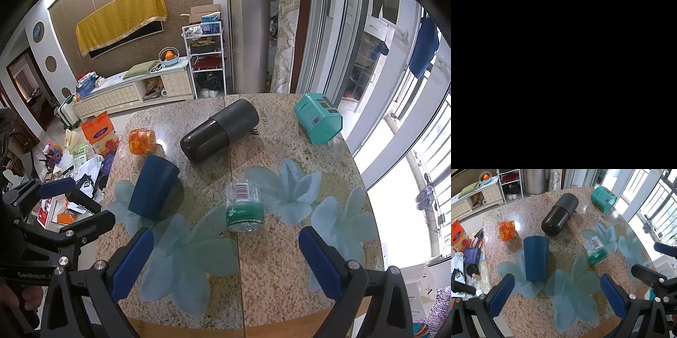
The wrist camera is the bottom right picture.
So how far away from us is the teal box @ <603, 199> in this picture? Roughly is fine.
~39 cm.
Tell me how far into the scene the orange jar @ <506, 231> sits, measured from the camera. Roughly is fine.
~29 cm.
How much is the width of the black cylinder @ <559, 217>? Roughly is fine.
~7 cm.
